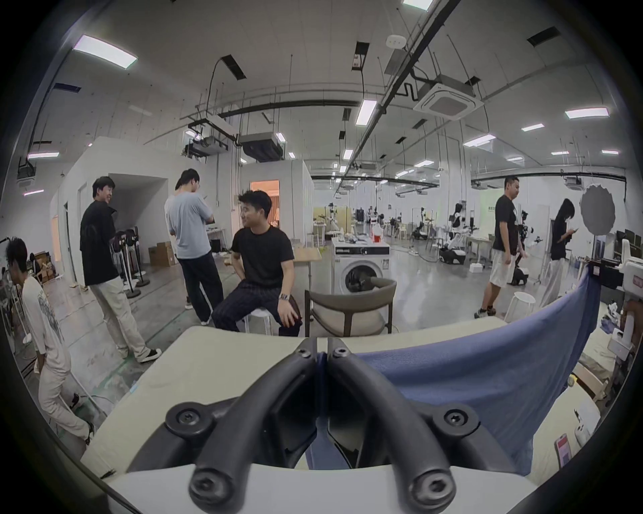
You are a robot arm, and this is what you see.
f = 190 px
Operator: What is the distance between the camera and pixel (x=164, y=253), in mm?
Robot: 3899 mm.
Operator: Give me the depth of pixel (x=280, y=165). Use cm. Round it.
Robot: 616 cm.
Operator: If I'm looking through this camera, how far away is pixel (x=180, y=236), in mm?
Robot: 1518 mm.
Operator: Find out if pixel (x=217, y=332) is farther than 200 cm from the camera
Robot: No.
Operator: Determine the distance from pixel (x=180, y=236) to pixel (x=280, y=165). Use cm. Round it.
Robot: 556 cm.
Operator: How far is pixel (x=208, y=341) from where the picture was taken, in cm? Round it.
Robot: 81 cm.
